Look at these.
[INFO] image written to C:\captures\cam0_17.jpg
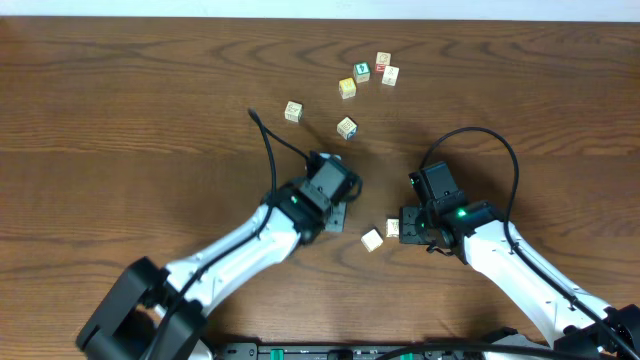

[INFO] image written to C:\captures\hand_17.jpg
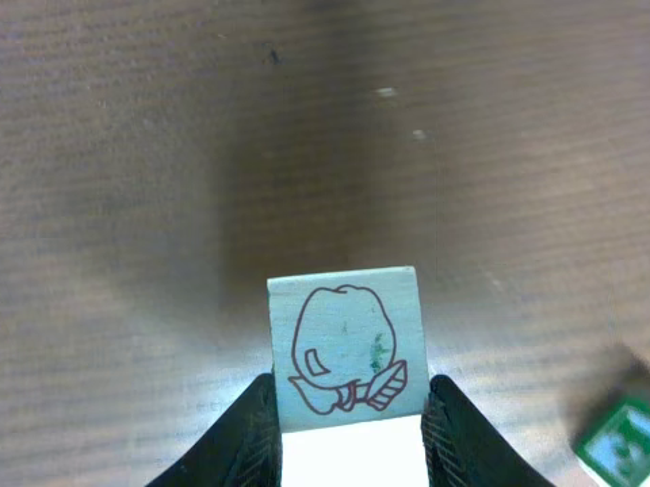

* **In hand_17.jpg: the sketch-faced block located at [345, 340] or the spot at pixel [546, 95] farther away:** the spot at pixel [546, 95]
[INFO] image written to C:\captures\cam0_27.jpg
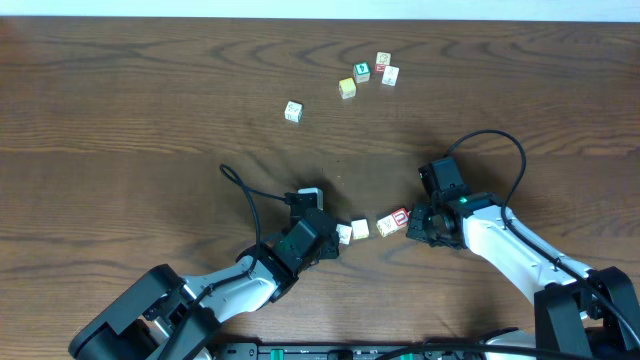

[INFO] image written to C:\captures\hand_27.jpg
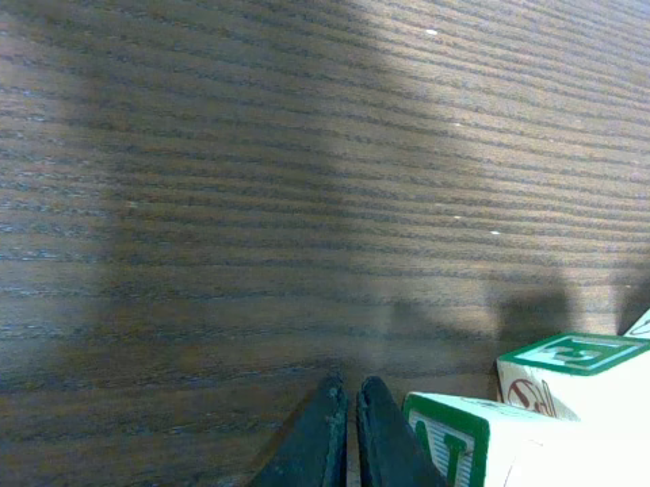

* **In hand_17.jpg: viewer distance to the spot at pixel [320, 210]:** 0.147 m
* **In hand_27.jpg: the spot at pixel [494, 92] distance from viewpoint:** 0.125 m
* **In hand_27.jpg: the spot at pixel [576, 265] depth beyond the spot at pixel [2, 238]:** 0.052 m
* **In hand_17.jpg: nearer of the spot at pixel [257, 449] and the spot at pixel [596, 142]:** the spot at pixel [257, 449]
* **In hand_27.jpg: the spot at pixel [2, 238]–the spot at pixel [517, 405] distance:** 0.117 m
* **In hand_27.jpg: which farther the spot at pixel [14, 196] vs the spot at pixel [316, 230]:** the spot at pixel [316, 230]
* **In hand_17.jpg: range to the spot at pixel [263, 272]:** 0.147 m
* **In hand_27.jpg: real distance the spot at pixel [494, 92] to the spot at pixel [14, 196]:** 0.119 m
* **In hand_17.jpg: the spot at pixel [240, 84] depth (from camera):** 0.145 m
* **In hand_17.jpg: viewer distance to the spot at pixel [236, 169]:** 0.146 m
